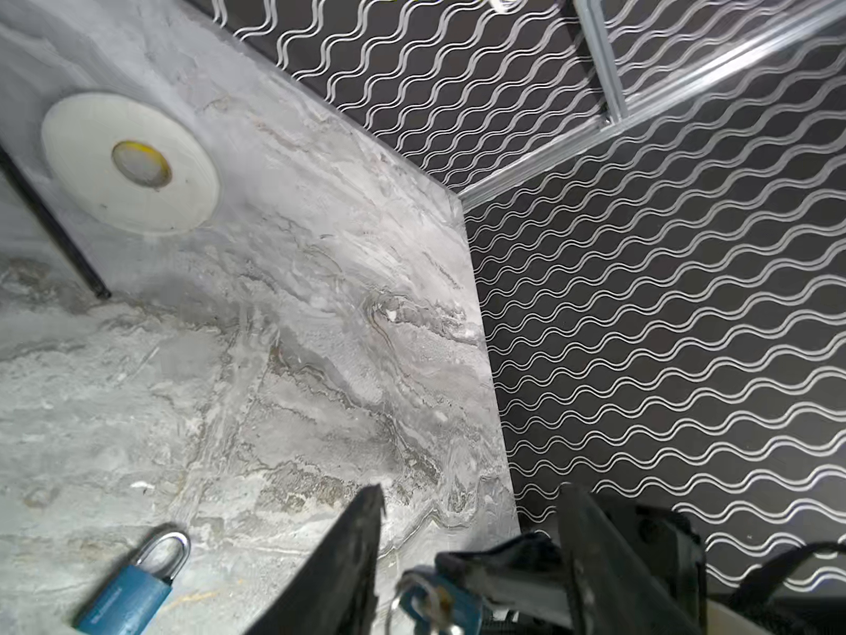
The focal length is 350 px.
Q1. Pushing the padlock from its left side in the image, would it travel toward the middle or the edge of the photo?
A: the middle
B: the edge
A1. A

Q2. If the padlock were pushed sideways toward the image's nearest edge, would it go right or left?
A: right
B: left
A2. B

